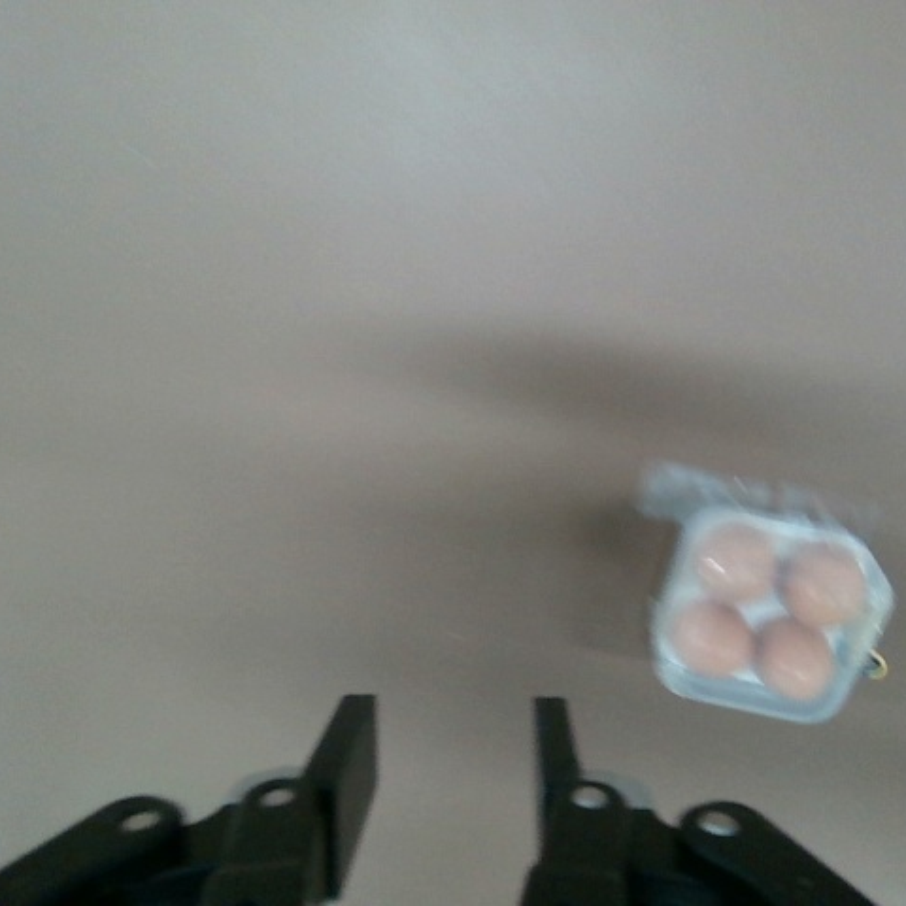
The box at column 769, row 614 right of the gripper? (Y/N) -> Y
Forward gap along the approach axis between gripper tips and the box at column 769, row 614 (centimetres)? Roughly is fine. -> 23 centimetres
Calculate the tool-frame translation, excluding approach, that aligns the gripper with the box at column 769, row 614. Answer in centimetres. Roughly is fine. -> right: 16 centimetres; down: 4 centimetres
